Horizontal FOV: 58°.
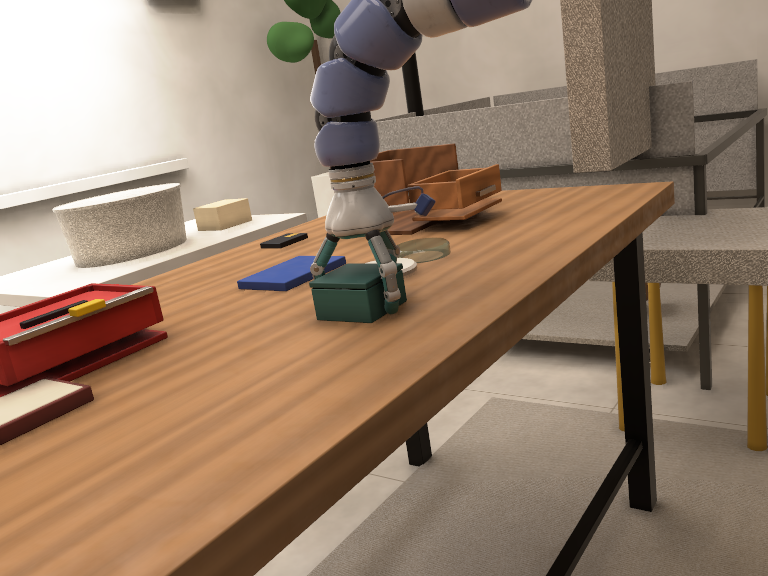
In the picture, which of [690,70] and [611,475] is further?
[690,70]

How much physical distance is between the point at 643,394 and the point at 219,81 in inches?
113.53

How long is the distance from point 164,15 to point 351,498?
8.499 ft

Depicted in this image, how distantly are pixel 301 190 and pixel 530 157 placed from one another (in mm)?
2151

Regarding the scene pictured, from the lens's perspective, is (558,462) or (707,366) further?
(707,366)

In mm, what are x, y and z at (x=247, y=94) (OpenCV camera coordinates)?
(-752, -1066, 3854)

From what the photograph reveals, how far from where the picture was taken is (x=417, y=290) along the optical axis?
3.284 ft

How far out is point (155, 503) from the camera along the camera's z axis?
54.0 cm

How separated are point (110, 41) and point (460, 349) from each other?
2.986 meters

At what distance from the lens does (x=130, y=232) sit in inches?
80.36

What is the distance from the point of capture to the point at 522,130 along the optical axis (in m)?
2.320

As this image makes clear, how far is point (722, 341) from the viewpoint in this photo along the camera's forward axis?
2577mm

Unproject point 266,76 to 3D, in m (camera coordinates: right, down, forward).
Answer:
(-0.667, -1.200, 3.968)

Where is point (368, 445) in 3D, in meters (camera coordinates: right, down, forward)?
(-0.014, 0.141, 0.628)

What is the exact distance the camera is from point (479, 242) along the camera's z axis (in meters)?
1.235

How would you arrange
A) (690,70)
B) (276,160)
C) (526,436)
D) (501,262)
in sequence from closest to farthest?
(501,262), (526,436), (690,70), (276,160)

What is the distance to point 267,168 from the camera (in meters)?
3.997

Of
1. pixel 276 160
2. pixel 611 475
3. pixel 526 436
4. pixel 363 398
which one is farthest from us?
pixel 276 160

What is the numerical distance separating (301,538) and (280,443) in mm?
1300

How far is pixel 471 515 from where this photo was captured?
5.779 feet

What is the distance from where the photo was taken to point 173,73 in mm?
3450

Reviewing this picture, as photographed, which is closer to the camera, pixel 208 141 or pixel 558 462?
pixel 558 462

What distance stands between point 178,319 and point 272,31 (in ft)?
9.072
